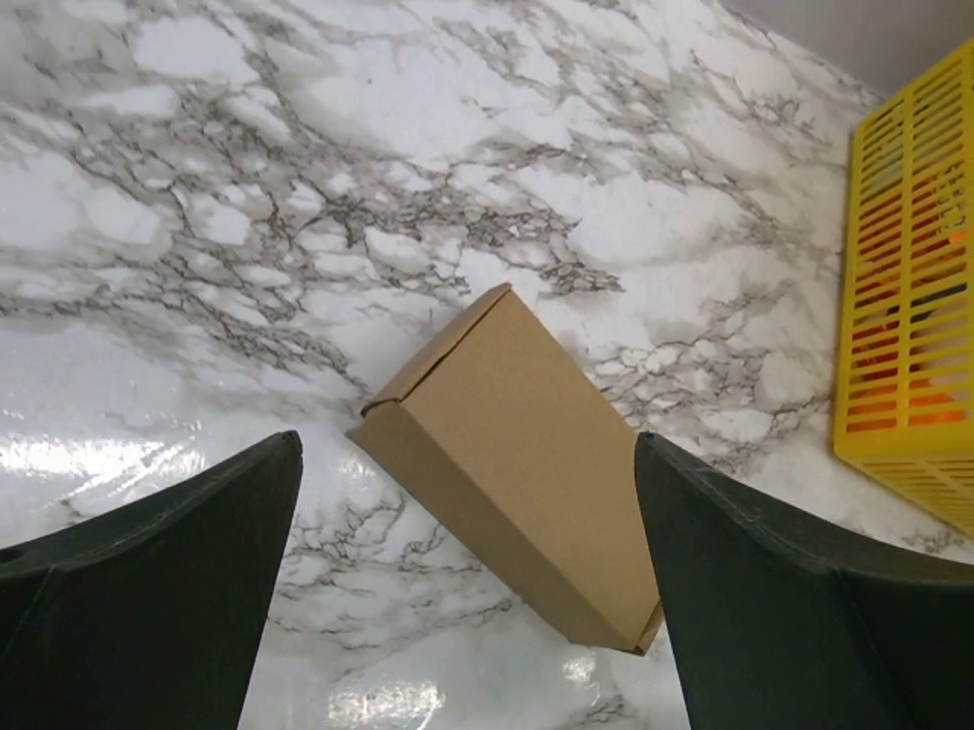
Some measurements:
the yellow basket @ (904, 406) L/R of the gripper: right
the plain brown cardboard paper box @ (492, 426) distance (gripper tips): 0.133 meters
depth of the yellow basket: 0.435 meters
